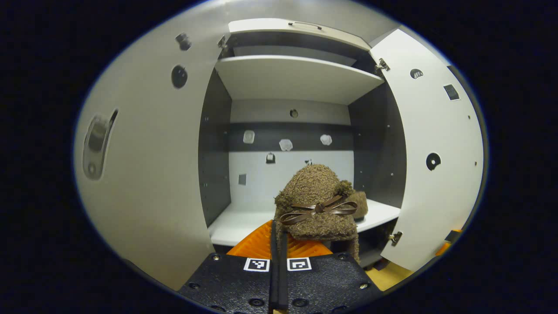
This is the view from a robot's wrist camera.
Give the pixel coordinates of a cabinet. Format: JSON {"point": [287, 78]}
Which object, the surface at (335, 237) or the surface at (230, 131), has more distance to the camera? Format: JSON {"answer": "surface at (230, 131)"}
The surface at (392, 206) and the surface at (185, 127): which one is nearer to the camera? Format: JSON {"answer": "surface at (185, 127)"}
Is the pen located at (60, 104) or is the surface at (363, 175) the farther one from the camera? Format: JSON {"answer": null}
